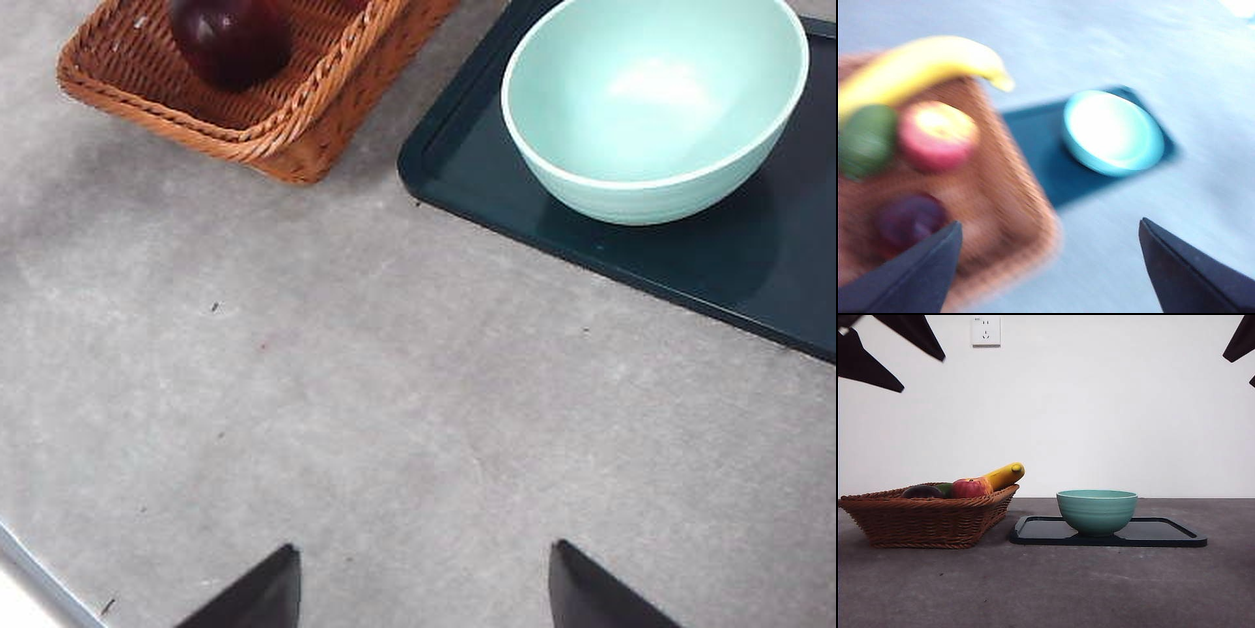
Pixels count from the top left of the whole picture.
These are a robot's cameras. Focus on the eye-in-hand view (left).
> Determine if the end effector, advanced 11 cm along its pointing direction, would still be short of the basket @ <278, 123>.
yes
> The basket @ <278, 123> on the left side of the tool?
yes
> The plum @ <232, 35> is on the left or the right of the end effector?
left
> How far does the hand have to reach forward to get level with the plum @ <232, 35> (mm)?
354 mm
